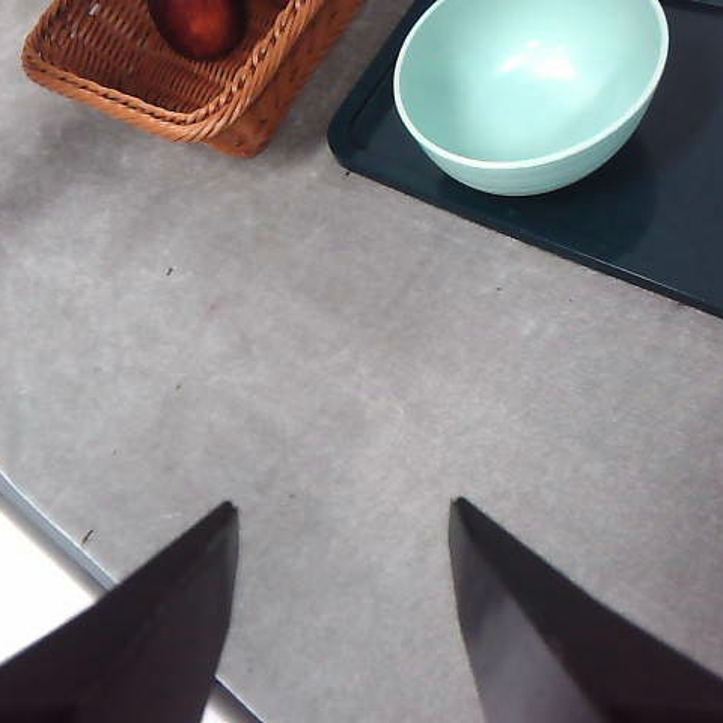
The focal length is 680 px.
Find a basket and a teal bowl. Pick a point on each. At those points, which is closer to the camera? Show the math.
Basket: pixel (98, 53), depth ≈ 46.2 cm
Teal bowl: pixel (520, 94), depth ≈ 36.3 cm
Compare the depths: 36.3 < 46.2
Closer: teal bowl
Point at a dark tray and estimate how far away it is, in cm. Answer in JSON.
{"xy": [698, 214], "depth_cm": 31.1}
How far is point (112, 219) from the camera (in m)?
0.442
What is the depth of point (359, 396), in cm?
33.8
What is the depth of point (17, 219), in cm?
47.3
